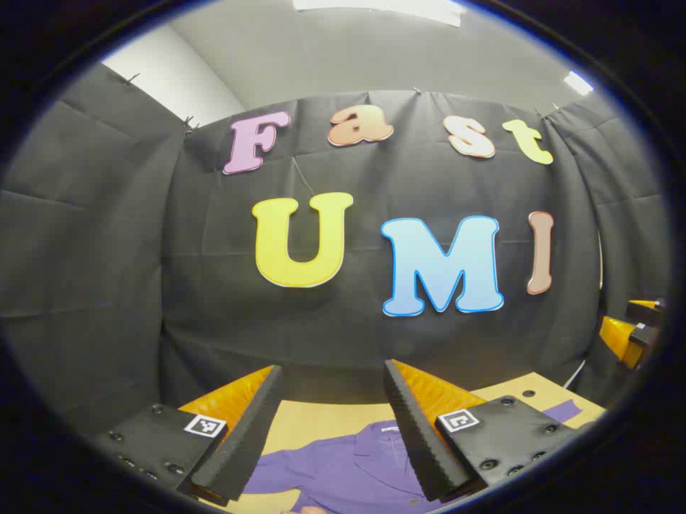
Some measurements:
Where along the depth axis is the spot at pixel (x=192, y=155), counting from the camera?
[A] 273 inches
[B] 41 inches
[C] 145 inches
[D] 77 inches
[B] 41 inches
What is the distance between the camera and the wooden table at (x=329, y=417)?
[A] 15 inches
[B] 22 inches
[B] 22 inches
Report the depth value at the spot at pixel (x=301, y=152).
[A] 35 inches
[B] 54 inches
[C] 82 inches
[A] 35 inches
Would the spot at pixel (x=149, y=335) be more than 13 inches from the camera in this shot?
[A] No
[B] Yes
[B] Yes
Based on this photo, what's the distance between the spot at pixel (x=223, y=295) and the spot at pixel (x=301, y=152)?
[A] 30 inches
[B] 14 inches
[A] 30 inches
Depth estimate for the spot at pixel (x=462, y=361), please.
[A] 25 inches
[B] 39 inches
[A] 25 inches
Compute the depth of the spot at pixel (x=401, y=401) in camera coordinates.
4 inches
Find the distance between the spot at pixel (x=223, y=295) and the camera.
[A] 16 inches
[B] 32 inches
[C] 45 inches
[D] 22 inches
[B] 32 inches
